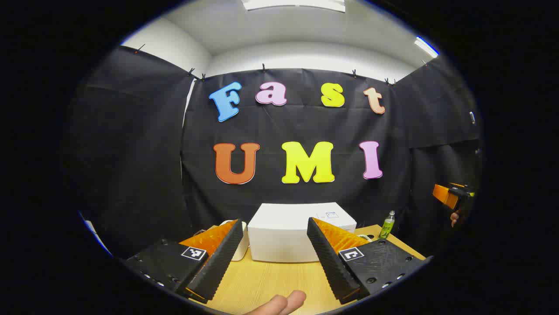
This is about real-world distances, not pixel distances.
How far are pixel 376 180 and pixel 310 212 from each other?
584 mm

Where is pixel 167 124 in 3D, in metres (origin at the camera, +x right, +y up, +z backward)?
(-0.709, 0.250, -0.662)

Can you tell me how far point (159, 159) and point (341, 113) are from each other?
3.945ft

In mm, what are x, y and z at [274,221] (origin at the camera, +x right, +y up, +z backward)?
(-12, -251, -454)

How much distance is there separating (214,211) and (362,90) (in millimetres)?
1467

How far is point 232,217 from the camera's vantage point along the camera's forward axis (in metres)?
0.79

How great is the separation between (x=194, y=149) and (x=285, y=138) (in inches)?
23.92

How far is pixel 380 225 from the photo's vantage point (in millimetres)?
704

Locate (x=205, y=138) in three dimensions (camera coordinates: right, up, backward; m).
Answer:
(-0.482, 0.160, -0.829)

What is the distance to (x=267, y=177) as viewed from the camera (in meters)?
0.81

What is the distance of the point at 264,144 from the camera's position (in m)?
0.83

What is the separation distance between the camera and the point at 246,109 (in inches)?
33.16

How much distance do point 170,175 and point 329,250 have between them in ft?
3.02

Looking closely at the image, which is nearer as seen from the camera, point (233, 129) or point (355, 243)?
point (355, 243)

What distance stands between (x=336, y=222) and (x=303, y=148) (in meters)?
0.53

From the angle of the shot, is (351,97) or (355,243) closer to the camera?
(355,243)

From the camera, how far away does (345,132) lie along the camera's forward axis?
31.76 inches

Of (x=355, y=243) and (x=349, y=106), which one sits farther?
(x=349, y=106)

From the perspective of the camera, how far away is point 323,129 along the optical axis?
823 mm

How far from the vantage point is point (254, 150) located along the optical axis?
0.82 m

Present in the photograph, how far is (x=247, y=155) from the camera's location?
32.42 inches
